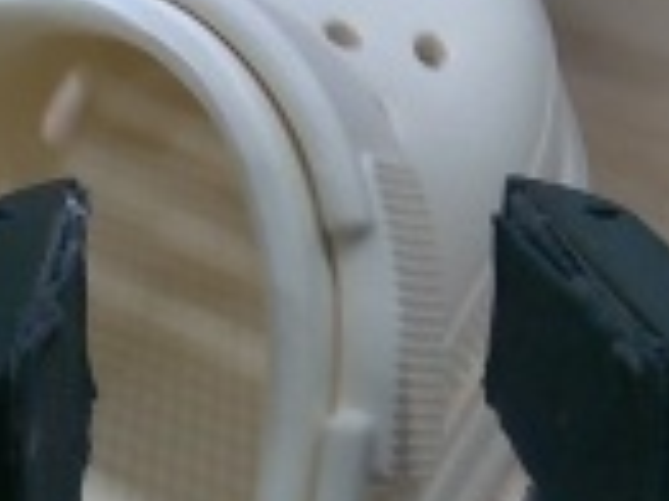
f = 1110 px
Measured from the camera, the closer of pixel column 109, row 488 and pixel column 12, row 345 is pixel column 12, row 345.
Pixel column 160, row 350 is at a depth of 21.6 cm.
Pixel column 324, row 345 and pixel column 53, row 431 sit about 5.6 cm from each other.
The estimated distance from pixel column 58, row 391 to pixel column 12, row 345 is 0.9 cm.
From where the picture was taken, pixel column 324, row 345 is about 13.2 cm away.
Of pixel column 53, row 431 and pixel column 339, row 391, nearest the camera position is pixel column 53, row 431.
